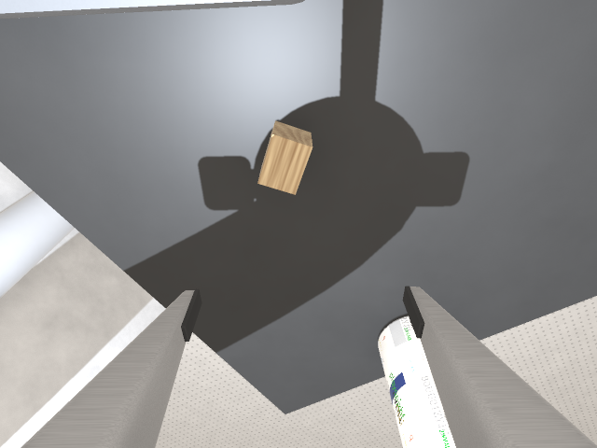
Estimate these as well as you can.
Which way should the end effector shift to line up with the can at [412, 388], left or right?
=> right
wrist view, fingers at the block at [285, 158], up or down?
=> up
How far is the can at [412, 388] from where the picture was taken?
=> roughly 0.255 meters
Is pixel [477, 228] leftward or rightward of the gripper?
=> right
For the can at [412, 388], give the up-or-down offset from the gripper's boresight in the wrist image.
=> 0.142 meters down
